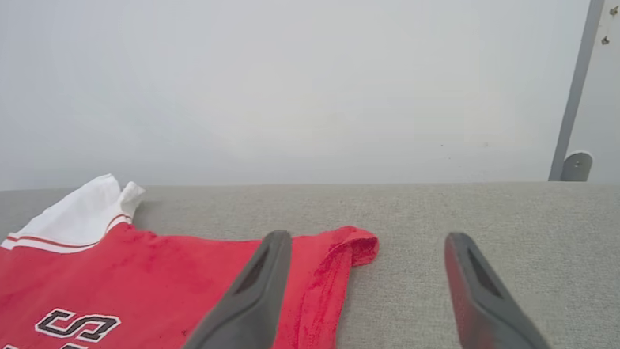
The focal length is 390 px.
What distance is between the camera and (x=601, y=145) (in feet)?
1.855

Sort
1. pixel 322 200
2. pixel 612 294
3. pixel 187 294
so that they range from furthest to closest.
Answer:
1. pixel 322 200
2. pixel 187 294
3. pixel 612 294

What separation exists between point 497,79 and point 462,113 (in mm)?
66

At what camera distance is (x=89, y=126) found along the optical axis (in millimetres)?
700

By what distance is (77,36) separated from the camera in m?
0.605

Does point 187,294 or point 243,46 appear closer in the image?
point 187,294

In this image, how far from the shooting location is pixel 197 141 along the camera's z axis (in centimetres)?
67.1

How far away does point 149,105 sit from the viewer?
650 mm

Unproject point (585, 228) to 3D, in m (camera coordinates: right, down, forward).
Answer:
(0.256, 0.051, 0.331)

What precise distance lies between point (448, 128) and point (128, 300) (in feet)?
1.470

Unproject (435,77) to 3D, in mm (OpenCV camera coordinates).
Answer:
(172, -134, 517)

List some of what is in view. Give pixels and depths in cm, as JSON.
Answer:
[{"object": "garment", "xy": [94, 285], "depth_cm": 37.8}]

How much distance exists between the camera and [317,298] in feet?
0.947

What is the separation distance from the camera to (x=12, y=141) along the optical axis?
2.487 ft

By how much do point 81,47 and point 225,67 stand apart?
0.222 metres

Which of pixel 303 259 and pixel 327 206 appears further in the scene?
pixel 327 206

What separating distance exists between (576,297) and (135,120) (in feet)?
2.150

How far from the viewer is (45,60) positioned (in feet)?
2.111
